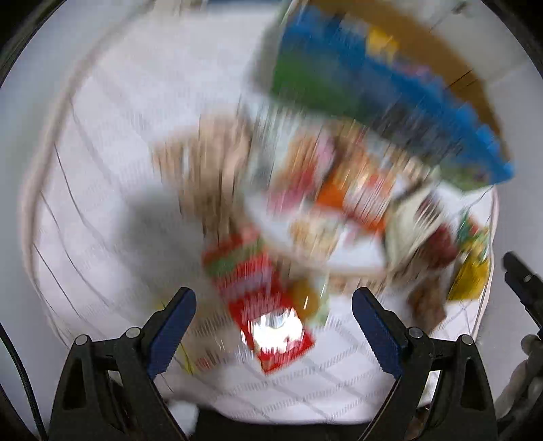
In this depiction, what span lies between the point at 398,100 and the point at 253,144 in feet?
0.449

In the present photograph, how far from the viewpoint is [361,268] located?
200mm

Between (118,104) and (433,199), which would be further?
(433,199)

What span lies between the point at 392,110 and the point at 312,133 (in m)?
0.083

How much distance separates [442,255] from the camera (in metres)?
0.213

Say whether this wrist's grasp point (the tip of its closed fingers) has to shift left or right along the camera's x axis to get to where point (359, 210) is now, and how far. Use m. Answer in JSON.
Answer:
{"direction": "right", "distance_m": 0.082}

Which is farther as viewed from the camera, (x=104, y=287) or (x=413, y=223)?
(x=413, y=223)

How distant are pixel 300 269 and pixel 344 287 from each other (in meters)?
0.052

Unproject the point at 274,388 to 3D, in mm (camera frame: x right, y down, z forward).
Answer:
(1, 187, 192)

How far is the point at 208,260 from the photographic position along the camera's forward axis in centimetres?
18.2

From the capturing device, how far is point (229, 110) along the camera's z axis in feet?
0.574

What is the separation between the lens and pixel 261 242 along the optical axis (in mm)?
189

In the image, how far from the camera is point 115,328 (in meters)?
0.166

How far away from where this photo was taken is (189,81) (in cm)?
16.4

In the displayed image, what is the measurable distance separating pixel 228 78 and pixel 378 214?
20.9 centimetres

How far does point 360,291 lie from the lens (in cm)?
10.0

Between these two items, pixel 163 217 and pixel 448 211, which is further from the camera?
pixel 448 211

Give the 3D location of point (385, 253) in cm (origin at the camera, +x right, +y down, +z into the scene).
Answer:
(12.1, 2.6, 20.1)

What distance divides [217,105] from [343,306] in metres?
0.243

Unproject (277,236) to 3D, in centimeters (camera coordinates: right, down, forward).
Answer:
(0.4, 0.7, 19.1)

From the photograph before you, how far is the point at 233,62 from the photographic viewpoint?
0.573 feet

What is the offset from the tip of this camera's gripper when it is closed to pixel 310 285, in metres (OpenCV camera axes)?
(0.036, 0.020, 0.066)

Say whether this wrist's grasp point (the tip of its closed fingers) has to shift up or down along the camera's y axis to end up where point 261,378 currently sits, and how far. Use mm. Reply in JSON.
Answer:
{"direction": "down", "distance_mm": 133}

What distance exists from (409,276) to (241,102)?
0.268m

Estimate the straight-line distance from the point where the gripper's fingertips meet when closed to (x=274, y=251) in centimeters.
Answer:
6.2
